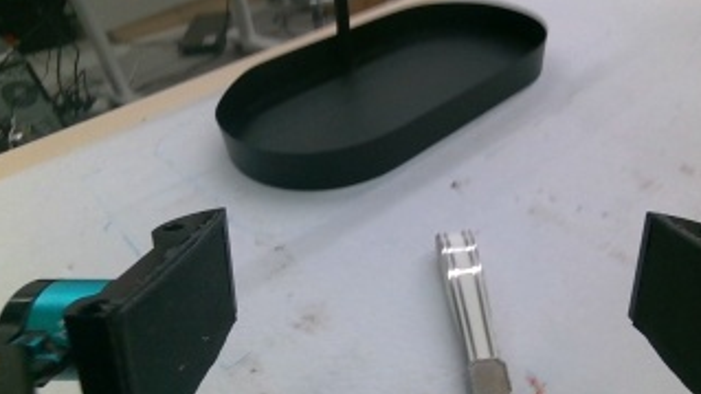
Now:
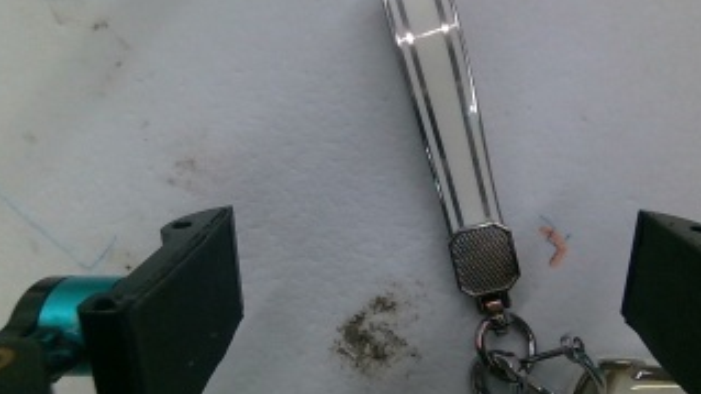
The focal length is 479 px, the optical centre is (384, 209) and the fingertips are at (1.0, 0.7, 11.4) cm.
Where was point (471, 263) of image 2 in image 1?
[482, 380]
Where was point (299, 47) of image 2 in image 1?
[389, 271]
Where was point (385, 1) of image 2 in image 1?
[443, 254]
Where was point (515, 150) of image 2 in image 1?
[510, 332]
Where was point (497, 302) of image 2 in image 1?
out of view
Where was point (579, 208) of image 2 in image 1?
[550, 368]
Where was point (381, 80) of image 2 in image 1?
[434, 291]
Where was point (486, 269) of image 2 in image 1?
[492, 385]
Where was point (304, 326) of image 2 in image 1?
out of view
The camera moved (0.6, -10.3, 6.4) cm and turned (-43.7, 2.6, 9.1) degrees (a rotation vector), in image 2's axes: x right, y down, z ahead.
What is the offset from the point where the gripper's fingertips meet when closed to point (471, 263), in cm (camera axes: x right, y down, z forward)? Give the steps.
In image 1: (482, 380)
Lens distortion: small
Corrected for the turn = (482, 380) rotated by (43.7, -2.6, -9.1) degrees = (458, -21)
Disparity in y = -21 - 263 = -284 px
Pixels from centre = -21 - 209 = -230 px
Depth = (focal length * move down - pixels from centre * move ahead) / disparity = (479 * (-10.3) - (-230) * 6.4) / (-284) = (-4933.7 - (-1472)) / (-284) = -3461.7 / (-284) = 12.2 cm
Right of the camera = (x - centre x) * depth / focal length = (471 - 384) * 12.2 / 479 = 2.2 cm
Down from the camera = (y - centre y) * depth / focal length = (263 - 209) * 12.2 / 479 = 1.4 cm
Offset = (right, down, depth) - fingertips = (2.2, 1.4, 12.2) - (1.0, 0.7, 11.4) = (1.2, 0.7, 0.8) cm
If I closed now, would that point be between the fingertips? maybe
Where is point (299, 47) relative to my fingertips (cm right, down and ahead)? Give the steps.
In image 1: (389, 271)
Lens distortion: small
Corrected for the turn = (389, 271) rotated by (43.7, -2.6, -9.1) degrees = (342, -141)
Disparity in y = -141 - 47 = -188 px
Pixels from centre = -141 - 209 = -350 px
Depth = (focal length * move down - pixels from centre * move ahead) / disparity = (479 * (-10.3) - (-350) * 6.4) / (-188) = (-4933.7 - (-2240)) / (-188) = -2693.7 / (-188) = 14.3 cm
Right of the camera = (x - centre x) * depth / focal length = (299 - 384) * 14.3 / 479 = -2.5 cm
Down from the camera = (y - centre y) * depth / focal length = (47 - 209) * 14.3 / 479 = -4.8 cm
Offset = (right, down, depth) - fingertips = (-2.5, -4.8, 14.3) - (1.0, 0.7, 11.4) = (-3.5, -5.5, 2.9) cm
If I closed now, would that point be between the fingertips? no
